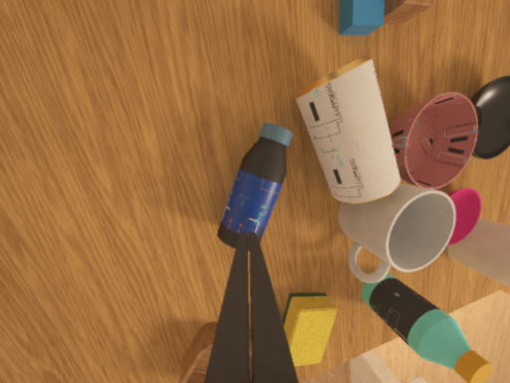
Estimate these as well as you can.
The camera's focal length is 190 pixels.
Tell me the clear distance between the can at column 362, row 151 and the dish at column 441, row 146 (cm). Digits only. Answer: 1.8
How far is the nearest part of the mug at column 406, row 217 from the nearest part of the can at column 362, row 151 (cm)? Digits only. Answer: 0.9
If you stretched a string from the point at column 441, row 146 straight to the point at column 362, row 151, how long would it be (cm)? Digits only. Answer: 18.1
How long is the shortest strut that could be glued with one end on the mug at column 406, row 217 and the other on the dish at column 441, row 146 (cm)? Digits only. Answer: 0.5
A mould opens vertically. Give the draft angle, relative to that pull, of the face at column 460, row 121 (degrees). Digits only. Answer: 14
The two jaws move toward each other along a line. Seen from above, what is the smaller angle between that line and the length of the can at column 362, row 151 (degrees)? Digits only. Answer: 63
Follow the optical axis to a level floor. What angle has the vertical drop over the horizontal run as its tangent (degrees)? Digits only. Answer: 70
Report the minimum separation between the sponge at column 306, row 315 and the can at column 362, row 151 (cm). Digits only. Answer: 14.2
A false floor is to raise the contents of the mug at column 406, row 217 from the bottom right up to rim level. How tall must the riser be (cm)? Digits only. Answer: 6.6
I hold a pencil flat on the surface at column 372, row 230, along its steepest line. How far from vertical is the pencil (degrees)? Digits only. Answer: 1
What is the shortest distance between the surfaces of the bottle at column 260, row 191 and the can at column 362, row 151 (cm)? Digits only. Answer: 1.7
